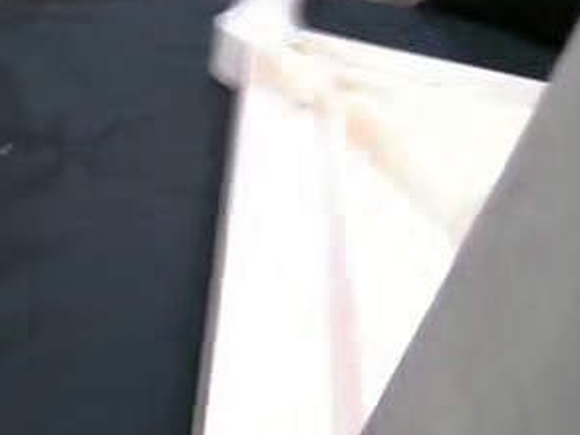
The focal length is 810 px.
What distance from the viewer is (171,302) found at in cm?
35.1

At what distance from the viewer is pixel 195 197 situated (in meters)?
0.423

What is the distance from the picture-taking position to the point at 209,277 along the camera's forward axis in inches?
14.65

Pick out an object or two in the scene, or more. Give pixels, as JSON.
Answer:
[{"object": "blurred leg", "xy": [553, 424]}]

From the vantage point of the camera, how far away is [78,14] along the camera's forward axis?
0.574m

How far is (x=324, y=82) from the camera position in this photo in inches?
20.06

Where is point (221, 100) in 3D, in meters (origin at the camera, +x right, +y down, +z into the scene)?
(-0.044, -0.075, 0.518)

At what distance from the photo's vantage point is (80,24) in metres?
0.559

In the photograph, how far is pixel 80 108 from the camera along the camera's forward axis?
467 mm

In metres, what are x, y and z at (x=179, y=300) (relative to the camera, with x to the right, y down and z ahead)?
(-0.049, 0.037, 0.354)

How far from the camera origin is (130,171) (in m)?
0.427

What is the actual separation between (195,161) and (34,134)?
9.1 centimetres
